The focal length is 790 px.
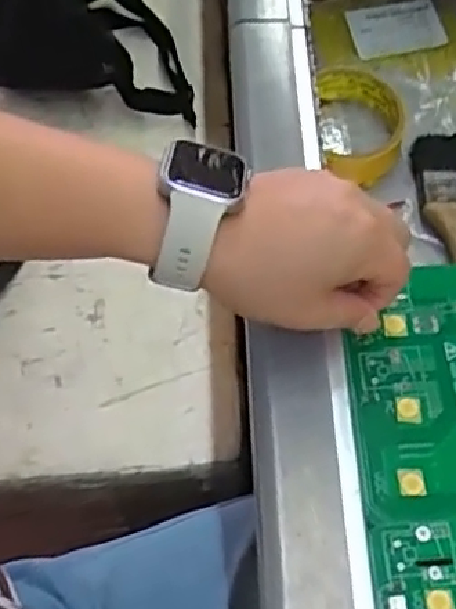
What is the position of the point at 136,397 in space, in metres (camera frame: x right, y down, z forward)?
(-0.072, 0.074, 0.637)

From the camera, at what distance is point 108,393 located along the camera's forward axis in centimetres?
63.8

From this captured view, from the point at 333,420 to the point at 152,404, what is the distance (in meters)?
0.277

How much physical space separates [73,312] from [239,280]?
1.169 feet

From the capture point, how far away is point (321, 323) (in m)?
0.368

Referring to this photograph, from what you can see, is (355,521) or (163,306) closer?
(355,521)

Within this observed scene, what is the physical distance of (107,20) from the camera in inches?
32.18

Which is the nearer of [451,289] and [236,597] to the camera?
[451,289]

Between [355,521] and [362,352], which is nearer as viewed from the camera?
[355,521]

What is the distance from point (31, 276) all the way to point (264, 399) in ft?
1.192

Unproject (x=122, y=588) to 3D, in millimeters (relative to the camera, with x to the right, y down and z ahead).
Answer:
(-65, 176, 503)

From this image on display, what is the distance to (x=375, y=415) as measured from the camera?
15.40 inches

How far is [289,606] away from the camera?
342 millimetres

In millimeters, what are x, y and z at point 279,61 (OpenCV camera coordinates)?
(33, -153, 492)

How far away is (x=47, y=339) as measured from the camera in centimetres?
66.3

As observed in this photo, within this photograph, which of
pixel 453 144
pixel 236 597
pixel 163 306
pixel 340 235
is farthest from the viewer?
pixel 163 306

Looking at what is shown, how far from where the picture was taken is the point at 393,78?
0.614 meters

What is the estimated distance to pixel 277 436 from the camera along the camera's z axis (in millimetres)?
380

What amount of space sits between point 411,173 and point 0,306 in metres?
0.355

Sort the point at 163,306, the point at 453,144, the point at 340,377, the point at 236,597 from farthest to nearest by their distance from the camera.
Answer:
the point at 163,306 → the point at 453,144 → the point at 236,597 → the point at 340,377

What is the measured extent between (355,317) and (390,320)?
0.137 feet

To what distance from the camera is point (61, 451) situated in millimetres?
619
